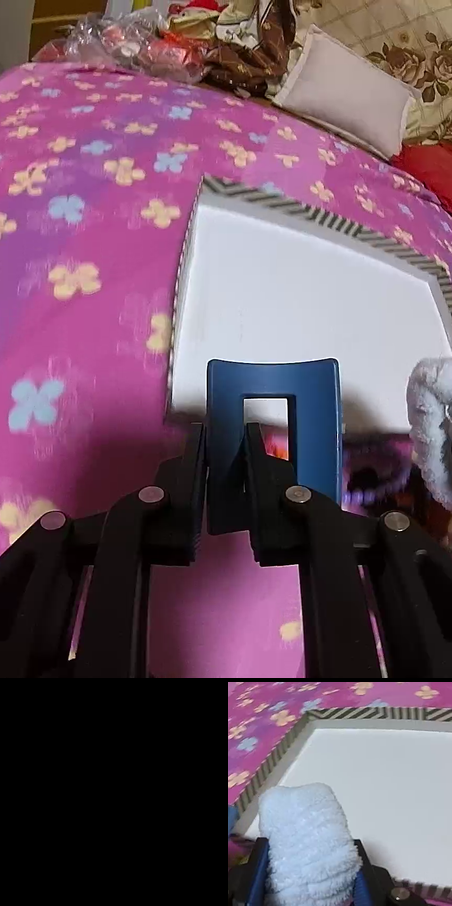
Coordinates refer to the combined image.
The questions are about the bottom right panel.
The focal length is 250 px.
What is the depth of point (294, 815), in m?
0.116
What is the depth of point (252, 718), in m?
0.521
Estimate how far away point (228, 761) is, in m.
0.423
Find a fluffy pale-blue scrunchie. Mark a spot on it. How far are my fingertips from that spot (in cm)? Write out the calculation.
Where the fingertips would meet: at (307, 850), depth ≈ 12.9 cm
Fluffy pale-blue scrunchie: at (309, 862), depth ≈ 9.8 cm
Forward = object depth - fingertip depth = 9.8 - 12.9 = -3.1 cm
Right of the fingertips ≈ 0.0 cm
Down from the fingertips ≈ -0.4 cm
Total distance = √(forward² + right² + down²) = √((-3.1)² + 0.0² + (-0.4)²) = 3.1 cm
